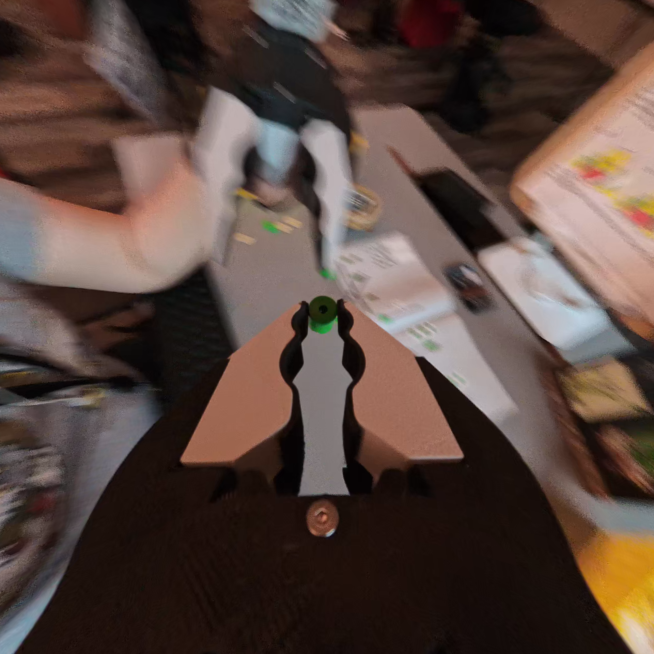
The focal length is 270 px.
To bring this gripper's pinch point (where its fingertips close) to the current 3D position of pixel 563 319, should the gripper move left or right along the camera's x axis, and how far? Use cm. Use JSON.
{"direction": "right", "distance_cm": 46.0}

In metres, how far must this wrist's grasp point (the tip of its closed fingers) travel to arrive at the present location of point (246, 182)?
0.129

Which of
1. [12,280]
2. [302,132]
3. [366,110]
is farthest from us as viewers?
[366,110]

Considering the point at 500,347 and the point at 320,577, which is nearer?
the point at 320,577

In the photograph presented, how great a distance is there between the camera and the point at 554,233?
424 millimetres

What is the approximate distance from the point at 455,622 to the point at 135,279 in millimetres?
452

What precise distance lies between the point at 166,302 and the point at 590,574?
64.8cm

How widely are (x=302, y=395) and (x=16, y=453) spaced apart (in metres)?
0.290

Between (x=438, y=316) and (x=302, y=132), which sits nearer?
(x=302, y=132)

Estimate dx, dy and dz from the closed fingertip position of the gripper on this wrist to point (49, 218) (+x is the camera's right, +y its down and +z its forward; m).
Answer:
(-0.303, -0.106, 0.148)

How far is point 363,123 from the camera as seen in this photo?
72.7 cm

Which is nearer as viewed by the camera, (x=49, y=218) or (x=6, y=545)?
(x=6, y=545)

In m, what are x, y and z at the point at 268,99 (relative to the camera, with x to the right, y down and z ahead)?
(-0.036, -0.142, 0.171)

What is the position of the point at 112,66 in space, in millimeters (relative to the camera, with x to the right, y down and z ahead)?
(-829, -1006, 1060)

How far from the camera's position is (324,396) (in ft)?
1.334

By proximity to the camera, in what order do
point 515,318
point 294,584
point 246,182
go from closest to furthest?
point 294,584 → point 246,182 → point 515,318

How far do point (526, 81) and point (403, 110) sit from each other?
10.050 feet

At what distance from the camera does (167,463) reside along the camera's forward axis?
0.206 feet

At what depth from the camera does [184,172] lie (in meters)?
0.312

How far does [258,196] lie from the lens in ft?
0.739

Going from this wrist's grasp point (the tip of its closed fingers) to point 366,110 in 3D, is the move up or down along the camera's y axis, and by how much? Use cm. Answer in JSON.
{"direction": "up", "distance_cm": 58.3}

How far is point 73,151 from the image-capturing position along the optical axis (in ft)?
4.899

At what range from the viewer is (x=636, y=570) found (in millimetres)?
301

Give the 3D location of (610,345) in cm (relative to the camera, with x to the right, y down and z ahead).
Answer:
(54.4, 3.6, 52.7)

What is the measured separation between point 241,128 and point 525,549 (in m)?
0.211

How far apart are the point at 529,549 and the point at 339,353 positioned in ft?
1.281

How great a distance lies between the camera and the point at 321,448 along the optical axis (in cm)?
37.6
